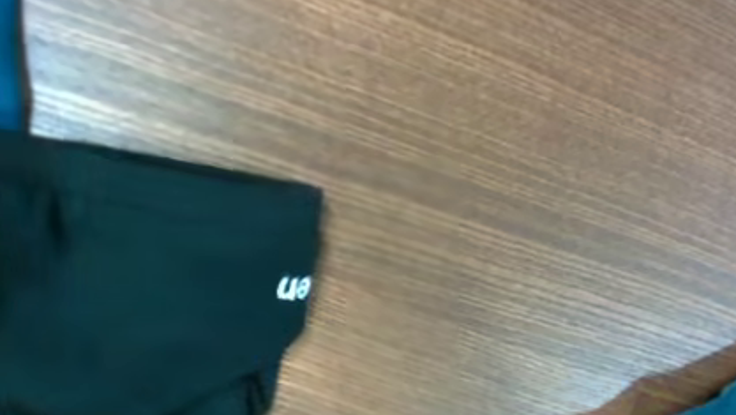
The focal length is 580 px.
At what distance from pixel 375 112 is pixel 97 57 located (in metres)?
0.098

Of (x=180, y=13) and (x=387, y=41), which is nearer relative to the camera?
(x=180, y=13)

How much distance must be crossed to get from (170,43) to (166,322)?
0.097 m

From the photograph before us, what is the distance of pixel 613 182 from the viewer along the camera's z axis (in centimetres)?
24.5

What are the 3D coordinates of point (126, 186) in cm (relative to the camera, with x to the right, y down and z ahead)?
(-7.6, -0.7, 17.8)

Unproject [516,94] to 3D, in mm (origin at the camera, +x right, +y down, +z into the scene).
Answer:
(59, -45, 237)

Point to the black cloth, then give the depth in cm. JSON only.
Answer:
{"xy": [46, 338], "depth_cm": 16.5}

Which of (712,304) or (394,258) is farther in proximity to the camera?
(712,304)

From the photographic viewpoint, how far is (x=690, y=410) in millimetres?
231

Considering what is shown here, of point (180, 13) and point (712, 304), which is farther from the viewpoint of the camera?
point (712, 304)

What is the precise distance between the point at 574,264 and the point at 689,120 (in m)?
0.088

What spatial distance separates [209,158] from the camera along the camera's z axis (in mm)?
199

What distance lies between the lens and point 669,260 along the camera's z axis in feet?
0.813

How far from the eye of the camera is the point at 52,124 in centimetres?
18.6

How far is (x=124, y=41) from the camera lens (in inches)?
7.74

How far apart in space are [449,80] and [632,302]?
12.0 centimetres

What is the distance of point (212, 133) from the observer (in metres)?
0.201

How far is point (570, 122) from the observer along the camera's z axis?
0.243 metres
